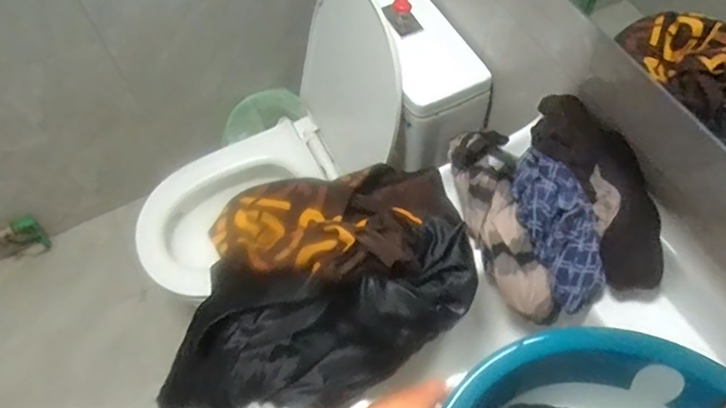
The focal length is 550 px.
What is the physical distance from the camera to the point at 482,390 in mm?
553

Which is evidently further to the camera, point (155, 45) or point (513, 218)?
point (155, 45)

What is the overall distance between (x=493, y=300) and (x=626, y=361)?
8.24 inches

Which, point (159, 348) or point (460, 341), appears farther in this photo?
point (159, 348)

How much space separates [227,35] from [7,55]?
478 mm

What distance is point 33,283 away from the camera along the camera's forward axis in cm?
162.4

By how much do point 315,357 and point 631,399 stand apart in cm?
36.2

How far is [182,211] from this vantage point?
1.25 m

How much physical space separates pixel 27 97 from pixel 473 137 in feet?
3.63

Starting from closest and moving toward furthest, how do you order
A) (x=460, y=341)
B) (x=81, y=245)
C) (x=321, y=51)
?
1. (x=460, y=341)
2. (x=321, y=51)
3. (x=81, y=245)

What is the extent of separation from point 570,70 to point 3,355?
159.6 centimetres

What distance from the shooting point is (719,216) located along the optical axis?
601 millimetres

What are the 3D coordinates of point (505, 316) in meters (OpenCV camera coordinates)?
(0.194, 0.153, 0.751)

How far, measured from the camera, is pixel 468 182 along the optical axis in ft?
2.27

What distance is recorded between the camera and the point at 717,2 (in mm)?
1814

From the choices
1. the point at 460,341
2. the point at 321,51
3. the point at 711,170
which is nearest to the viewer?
the point at 711,170

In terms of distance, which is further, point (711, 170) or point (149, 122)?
point (149, 122)

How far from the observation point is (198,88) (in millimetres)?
1464

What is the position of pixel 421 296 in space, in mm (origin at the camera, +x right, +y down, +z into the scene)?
(62, 98, 583)

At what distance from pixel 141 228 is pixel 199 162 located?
19.5 cm

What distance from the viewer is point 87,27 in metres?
1.20

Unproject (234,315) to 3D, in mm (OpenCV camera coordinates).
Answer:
(-150, 130, 646)

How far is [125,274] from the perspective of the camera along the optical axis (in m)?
1.56
